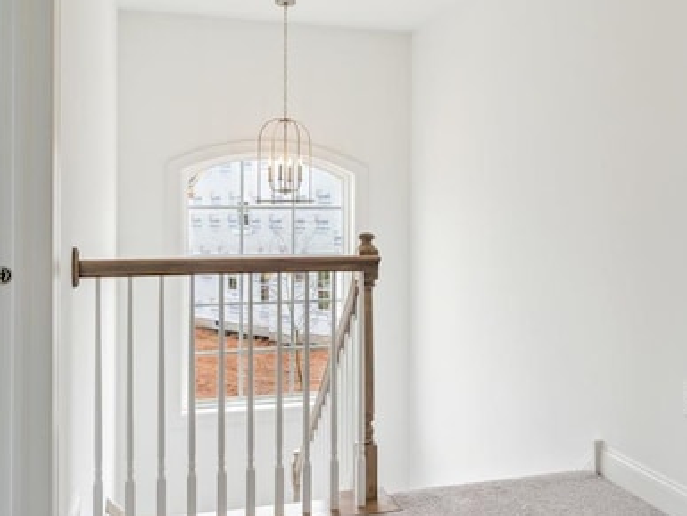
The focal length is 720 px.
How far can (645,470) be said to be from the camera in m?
2.74

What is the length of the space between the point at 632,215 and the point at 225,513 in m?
1.89

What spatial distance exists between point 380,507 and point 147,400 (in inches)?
109

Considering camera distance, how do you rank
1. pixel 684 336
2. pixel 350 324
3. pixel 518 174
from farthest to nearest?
pixel 518 174 → pixel 350 324 → pixel 684 336

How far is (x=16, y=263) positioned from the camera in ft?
6.57

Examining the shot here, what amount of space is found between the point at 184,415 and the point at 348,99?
2.56m

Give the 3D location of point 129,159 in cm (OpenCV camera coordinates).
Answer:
(-145, -67, 503)

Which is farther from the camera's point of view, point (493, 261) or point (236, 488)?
point (236, 488)

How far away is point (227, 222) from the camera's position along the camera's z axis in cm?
539

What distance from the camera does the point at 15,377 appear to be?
203 cm

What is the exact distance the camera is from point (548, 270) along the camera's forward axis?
11.5ft

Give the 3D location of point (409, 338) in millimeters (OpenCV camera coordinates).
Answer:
(511, 609, 5545)

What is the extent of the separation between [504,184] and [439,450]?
1985 millimetres

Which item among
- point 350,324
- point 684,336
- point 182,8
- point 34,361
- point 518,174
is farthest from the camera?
point 182,8

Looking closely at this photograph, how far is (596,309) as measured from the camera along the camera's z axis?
10.1ft

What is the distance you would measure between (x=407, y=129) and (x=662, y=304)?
3.18 meters

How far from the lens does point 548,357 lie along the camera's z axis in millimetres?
3500

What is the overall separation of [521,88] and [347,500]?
2260 millimetres

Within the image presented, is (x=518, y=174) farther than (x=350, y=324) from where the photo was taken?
Yes

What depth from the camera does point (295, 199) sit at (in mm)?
5429

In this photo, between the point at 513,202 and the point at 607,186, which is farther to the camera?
the point at 513,202

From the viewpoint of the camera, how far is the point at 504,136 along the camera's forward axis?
397cm

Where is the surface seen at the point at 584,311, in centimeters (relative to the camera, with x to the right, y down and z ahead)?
(108, 24, 318)
